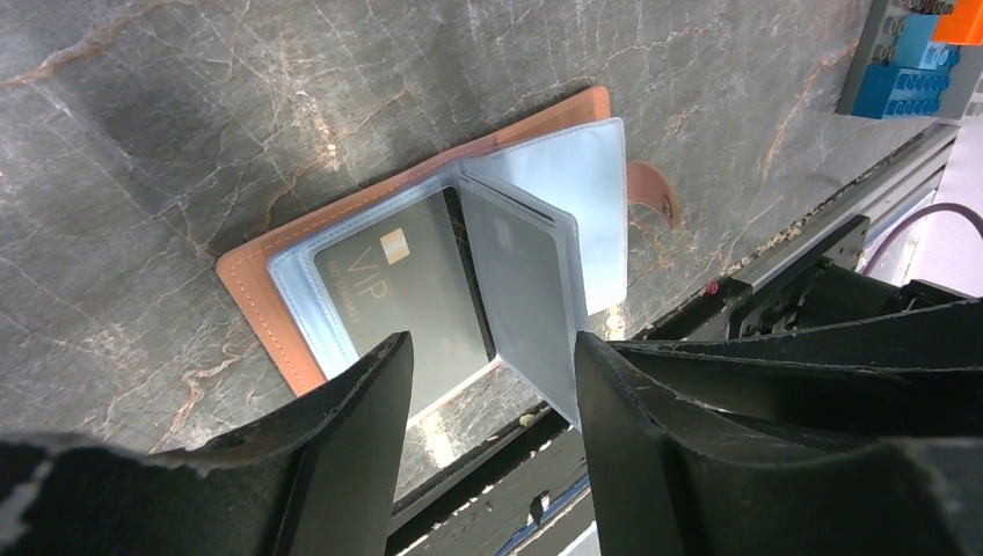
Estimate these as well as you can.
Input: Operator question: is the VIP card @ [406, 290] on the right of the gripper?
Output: No.
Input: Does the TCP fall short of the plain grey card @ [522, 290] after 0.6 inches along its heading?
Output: Yes.
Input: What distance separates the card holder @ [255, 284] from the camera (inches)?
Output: Around 6 inches.
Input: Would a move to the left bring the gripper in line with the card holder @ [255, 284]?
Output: Yes.
